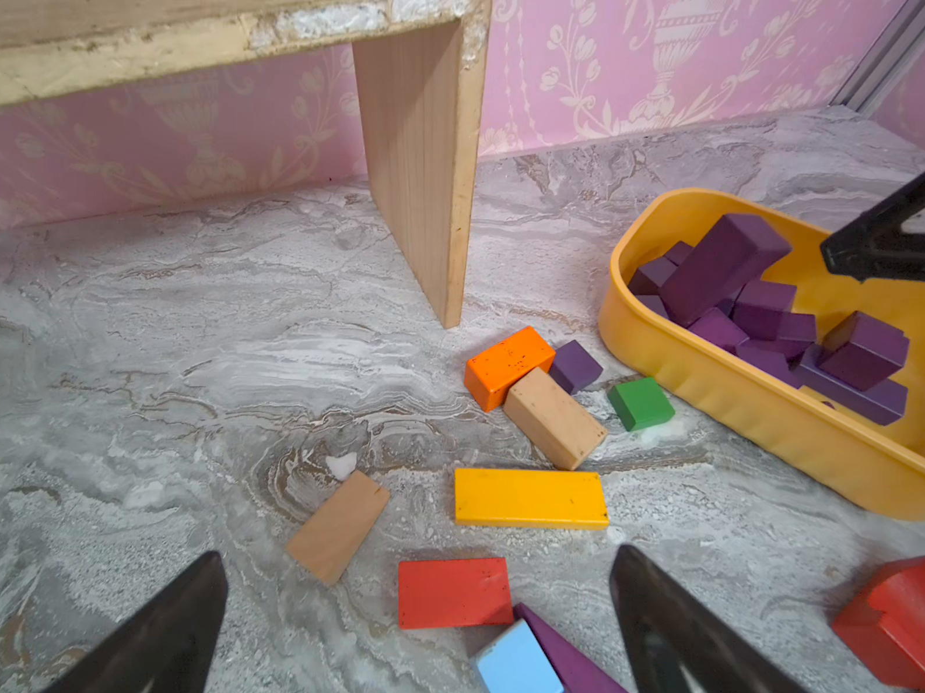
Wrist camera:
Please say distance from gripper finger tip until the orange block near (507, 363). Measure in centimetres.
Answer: 19.5 cm.
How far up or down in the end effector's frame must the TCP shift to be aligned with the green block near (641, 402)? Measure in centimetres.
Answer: 7.0 cm down.
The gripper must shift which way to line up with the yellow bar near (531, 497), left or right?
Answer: Right.
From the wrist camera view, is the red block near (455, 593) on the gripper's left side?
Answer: Nope.
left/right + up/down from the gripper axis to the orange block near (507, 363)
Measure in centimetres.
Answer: 6.2 cm right; 4.9 cm down.
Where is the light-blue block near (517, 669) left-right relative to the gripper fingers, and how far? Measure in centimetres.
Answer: 4.5 cm right.
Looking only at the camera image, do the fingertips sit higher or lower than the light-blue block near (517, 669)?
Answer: Higher.
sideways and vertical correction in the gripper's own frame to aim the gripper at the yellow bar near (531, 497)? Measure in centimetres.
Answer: 6.8 cm right; 9.7 cm down.
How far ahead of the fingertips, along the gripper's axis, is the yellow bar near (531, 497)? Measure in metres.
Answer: 0.110 m.
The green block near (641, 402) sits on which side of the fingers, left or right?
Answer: Right.
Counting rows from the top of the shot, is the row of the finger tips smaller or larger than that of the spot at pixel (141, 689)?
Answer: Smaller.
